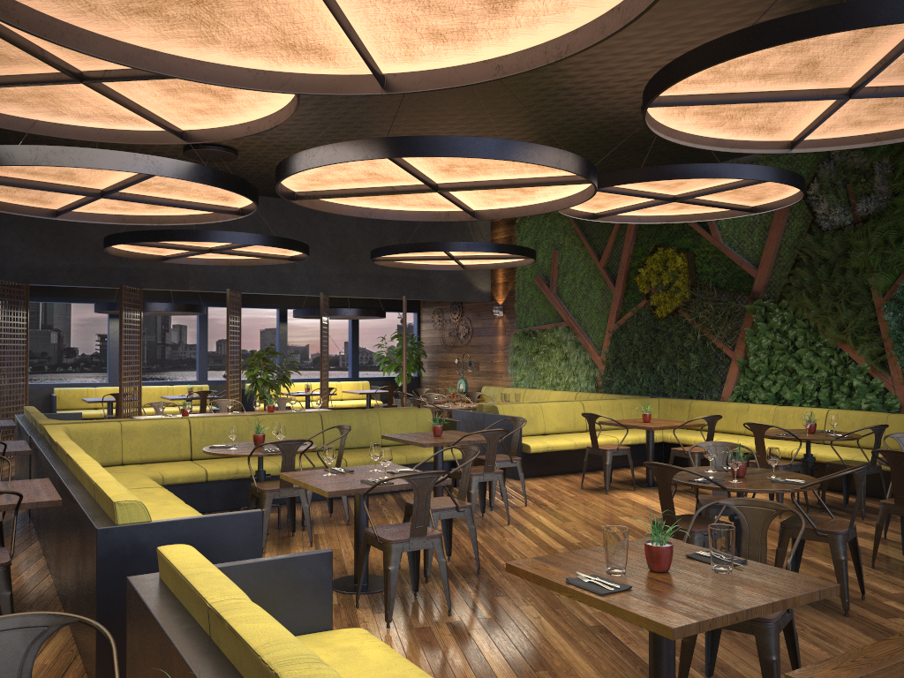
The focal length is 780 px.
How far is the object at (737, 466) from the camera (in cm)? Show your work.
Opposite edges: (732, 449), (740, 478)
True size ≈ 20.2 cm
Size in the image = sqrt((740 - 732)^2 + (478 - 449)^2) = 30 px
Depth = focal length * true size / size in the image = 780 * 20.2 / 30 = 525.2 cm
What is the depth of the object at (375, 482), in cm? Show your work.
Opposite edges: (361, 483), (392, 481)
True size ≈ 20.4 cm
Size in the image = sqrt((392 - 361)^2 + (483 - 481)^2) = 31 px
Depth = focal length * true size / size in the image = 780 * 20.4 / 31 = 513.3 cm
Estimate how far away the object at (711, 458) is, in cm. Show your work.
Opposite edges: (711, 441), (711, 473)
True size ≈ 23.1 cm
Size in the image = 473 - 441 = 32 px
Depth = focal length * true size / size in the image = 780 * 23.1 / 32 = 563.1 cm
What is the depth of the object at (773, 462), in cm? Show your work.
Opposite edges: (773, 446), (773, 478)
True size ≈ 22.1 cm
Size in the image = 478 - 446 = 32 px
Depth = focal length * true size / size in the image = 780 * 22.1 / 32 = 538.7 cm
